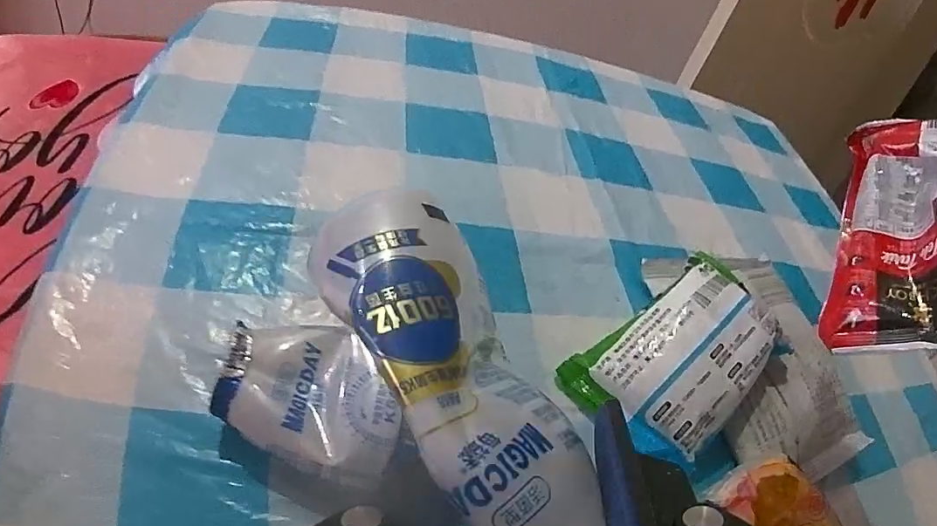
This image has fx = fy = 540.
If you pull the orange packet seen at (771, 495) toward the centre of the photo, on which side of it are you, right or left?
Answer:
left
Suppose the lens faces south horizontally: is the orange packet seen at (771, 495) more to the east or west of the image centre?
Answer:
west
